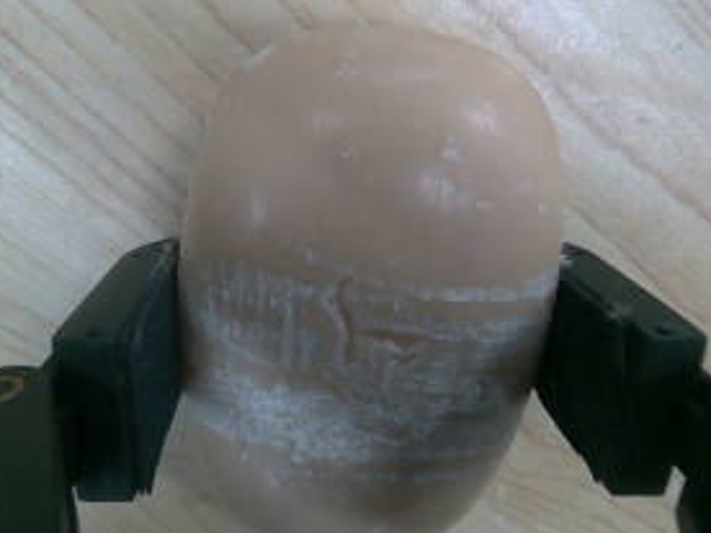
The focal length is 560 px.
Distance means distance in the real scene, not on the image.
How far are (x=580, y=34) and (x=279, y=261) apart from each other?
60 mm

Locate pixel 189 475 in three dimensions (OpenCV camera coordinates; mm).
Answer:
(-37, 46, 121)

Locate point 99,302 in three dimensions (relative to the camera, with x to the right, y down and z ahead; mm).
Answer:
(-33, 5, 70)

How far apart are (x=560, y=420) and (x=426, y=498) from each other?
0.075ft

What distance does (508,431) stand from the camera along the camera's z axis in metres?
0.086

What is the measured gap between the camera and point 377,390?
0.076 m

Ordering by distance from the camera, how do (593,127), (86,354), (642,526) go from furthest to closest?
(642,526), (593,127), (86,354)

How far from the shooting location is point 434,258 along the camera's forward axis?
0.229 feet

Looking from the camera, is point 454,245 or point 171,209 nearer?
point 454,245

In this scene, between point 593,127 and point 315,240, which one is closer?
point 315,240

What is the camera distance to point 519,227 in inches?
2.82

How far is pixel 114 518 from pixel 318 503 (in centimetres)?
7.0

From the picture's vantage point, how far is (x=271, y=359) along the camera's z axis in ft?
0.246

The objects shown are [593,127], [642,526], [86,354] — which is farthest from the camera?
[642,526]

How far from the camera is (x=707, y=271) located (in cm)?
10.6

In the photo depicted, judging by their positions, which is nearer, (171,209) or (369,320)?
(369,320)

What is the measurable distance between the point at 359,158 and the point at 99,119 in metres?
0.052

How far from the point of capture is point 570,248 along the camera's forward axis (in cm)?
10.1

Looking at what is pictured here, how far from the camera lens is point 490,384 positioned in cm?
7.9

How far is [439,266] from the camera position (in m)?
0.070

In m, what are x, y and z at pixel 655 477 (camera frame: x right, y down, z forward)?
(0.040, 0.028, 0.077)
